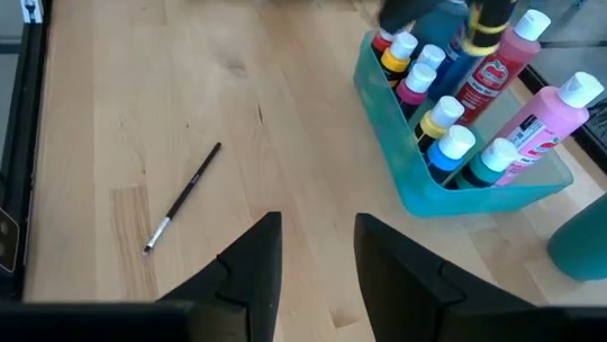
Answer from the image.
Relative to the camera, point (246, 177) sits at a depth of 38.8 centimetres.
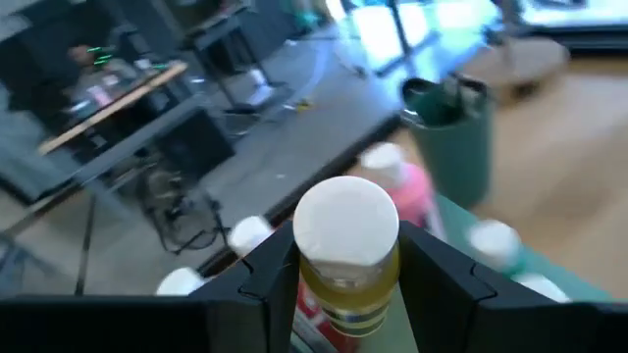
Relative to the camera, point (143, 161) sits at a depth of 288.0 centimetres.
